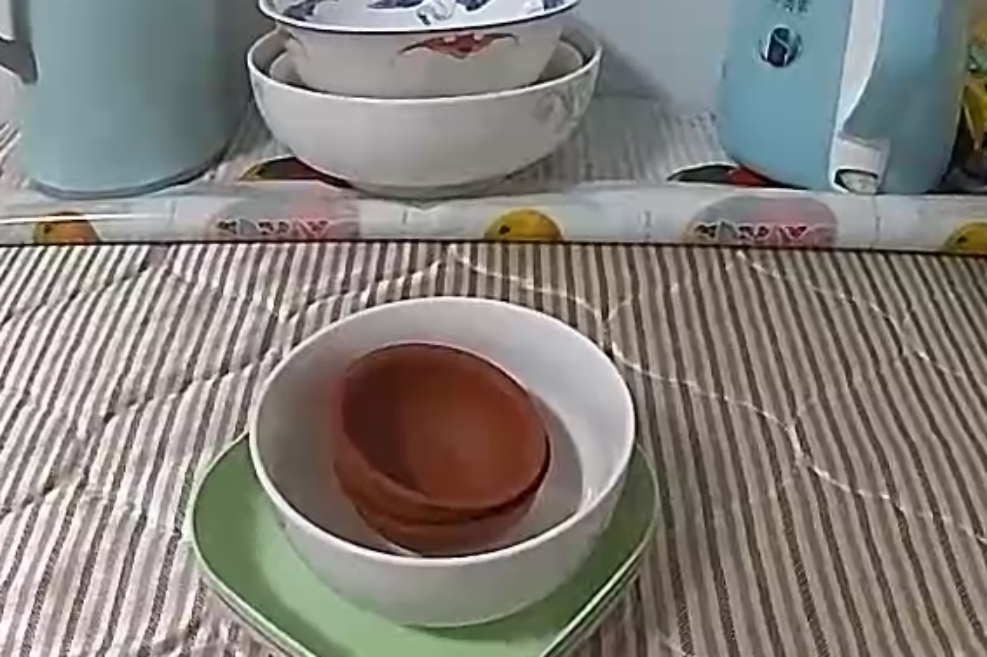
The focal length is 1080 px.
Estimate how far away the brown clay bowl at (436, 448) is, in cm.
34.7
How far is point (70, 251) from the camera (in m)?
0.511
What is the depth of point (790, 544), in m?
0.409
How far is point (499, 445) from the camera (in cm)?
35.6
